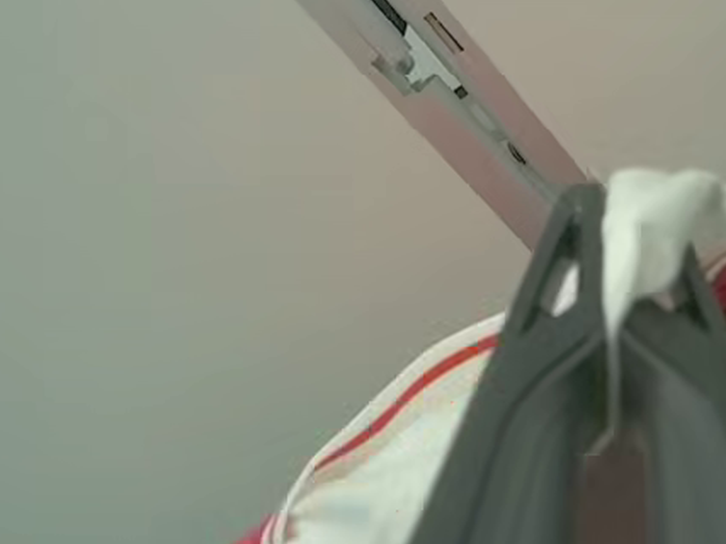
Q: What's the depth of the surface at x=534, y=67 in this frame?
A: Roughly 57.5 cm.
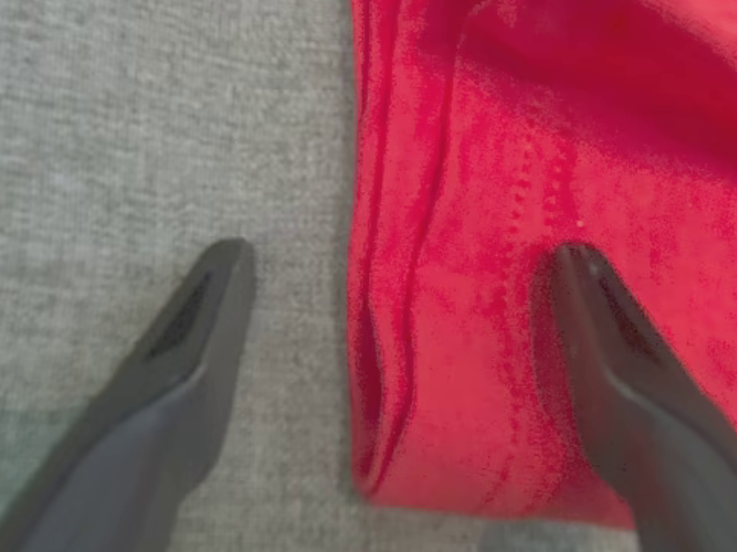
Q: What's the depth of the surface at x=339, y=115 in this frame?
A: Roughly 9.8 cm.
